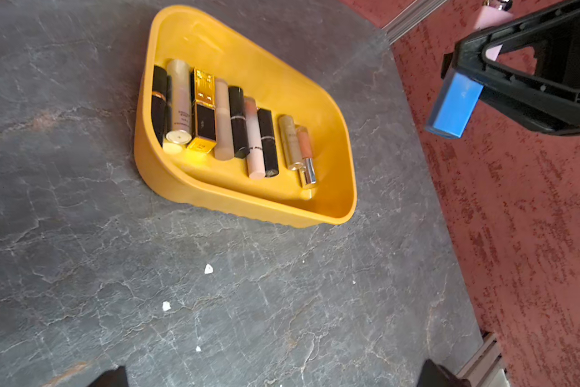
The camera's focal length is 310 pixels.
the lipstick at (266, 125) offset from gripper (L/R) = left by 0.9 centimeters
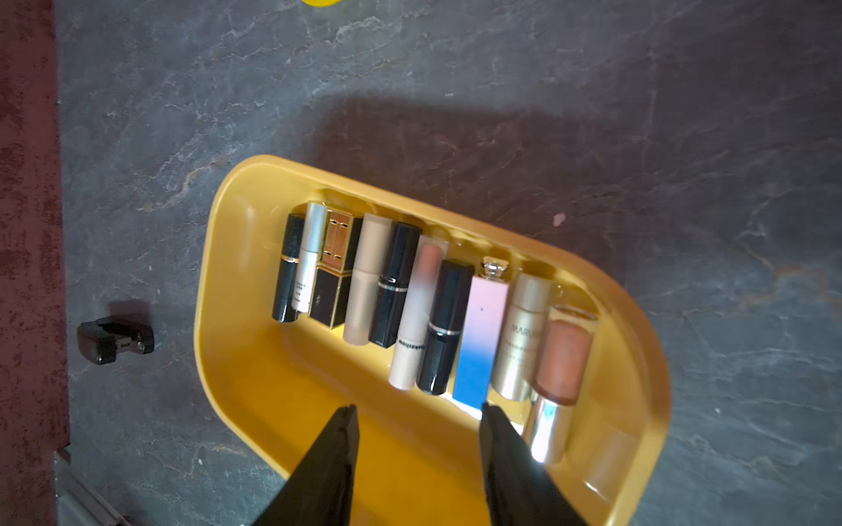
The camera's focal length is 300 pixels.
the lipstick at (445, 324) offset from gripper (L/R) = right by 1.7 centimeters
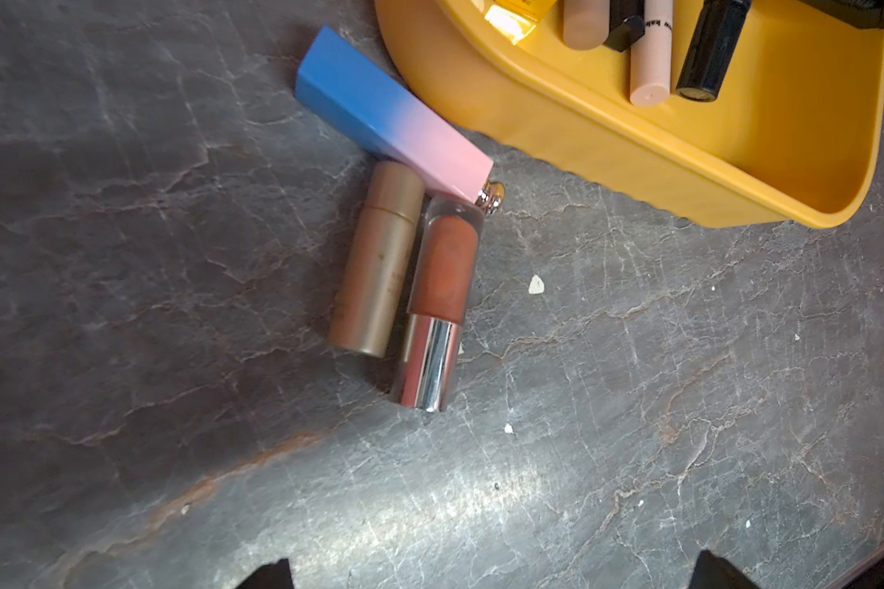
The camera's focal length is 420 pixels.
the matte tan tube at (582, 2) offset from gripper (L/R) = right by 3.9 centimeters
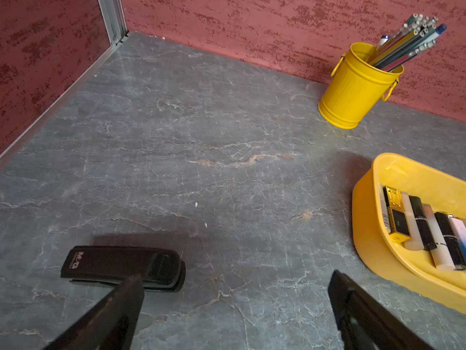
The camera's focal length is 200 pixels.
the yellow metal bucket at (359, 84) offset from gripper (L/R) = right by 21.5 centimeters
